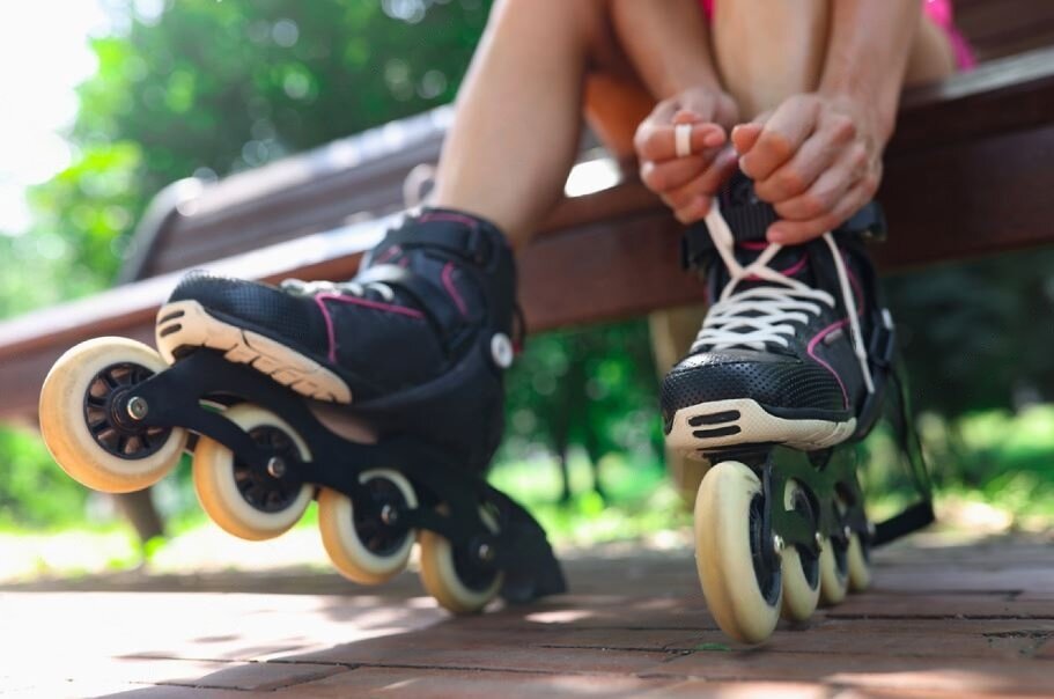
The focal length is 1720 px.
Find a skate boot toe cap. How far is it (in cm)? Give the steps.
Location: (752, 382)
Endpoints: (664, 380), (840, 387)
Apparent size = sqrt((840 - 664)^2 + (387 - 380)^2) = 176 px
True size: about 8.4 cm
Depth = focal length * true size / apparent size = 1720 * 8.4 / 176 = 82.1 cm
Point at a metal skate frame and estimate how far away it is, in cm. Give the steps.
Location: (346, 468)
Endpoints: (152, 377), (561, 572)
Apparent size = sqrt((561 - 152)^2 + (572 - 377)^2) = 453 px
True size: about 24.7 cm
Depth = focal length * true size / apparent size = 1720 * 24.7 / 453 = 93.8 cm
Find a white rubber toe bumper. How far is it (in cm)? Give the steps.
Location: (245, 350)
Endpoints: (157, 315), (349, 394)
Apparent size = sqrt((349 - 157)^2 + (394 - 315)^2) = 208 px
True size: about 10.5 cm
Depth = focal length * true size / apparent size = 1720 * 10.5 / 208 = 86.8 cm
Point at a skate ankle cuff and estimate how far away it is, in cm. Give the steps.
Location: (759, 223)
Endpoints: (680, 242), (884, 219)
Apparent size = sqrt((884 - 680)^2 + (242 - 219)^2) = 205 px
True size: about 11.2 cm
Depth = focal length * true size / apparent size = 1720 * 11.2 / 205 = 94.0 cm
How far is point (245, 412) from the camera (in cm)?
88.8
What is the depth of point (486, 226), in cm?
101.0
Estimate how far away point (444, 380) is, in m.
0.967
